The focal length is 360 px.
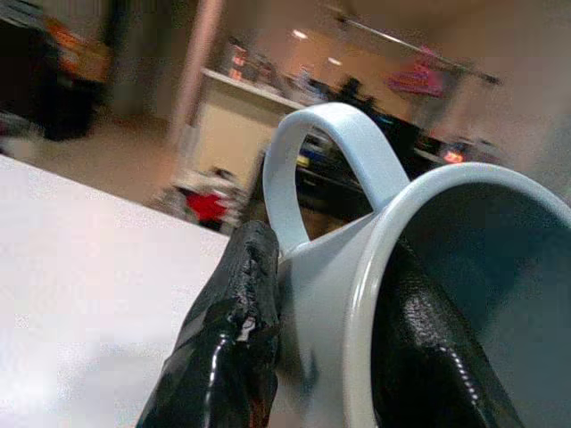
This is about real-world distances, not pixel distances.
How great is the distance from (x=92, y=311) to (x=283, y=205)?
0.341 meters

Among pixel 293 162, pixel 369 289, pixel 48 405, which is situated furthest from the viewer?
pixel 48 405

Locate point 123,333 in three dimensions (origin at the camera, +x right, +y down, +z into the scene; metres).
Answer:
(-0.163, 0.125, 0.367)

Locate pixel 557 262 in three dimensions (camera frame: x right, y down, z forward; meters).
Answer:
(0.059, 0.011, 0.079)

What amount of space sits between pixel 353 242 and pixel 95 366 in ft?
1.099

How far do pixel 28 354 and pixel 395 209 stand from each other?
36.2cm

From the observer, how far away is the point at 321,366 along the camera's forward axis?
0.064m

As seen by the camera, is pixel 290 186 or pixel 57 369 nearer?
pixel 290 186

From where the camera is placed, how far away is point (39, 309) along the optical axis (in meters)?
0.359

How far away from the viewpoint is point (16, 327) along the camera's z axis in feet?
1.083

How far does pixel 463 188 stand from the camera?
0.072 meters

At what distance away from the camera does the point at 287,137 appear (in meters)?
0.114

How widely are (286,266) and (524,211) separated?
0.056 m

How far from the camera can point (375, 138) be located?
80mm

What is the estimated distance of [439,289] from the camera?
63 millimetres

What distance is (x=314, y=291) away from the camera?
7.5 cm

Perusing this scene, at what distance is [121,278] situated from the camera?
0.451 meters

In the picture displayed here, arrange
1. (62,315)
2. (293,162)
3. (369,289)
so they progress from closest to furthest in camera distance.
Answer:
(369,289) < (293,162) < (62,315)

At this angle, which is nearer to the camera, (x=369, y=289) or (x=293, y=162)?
(x=369, y=289)

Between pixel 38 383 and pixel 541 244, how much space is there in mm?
351

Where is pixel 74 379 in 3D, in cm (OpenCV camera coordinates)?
(-17.4, 14.1, 30.1)

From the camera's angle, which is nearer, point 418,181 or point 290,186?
point 418,181

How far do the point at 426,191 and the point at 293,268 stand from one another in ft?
0.125
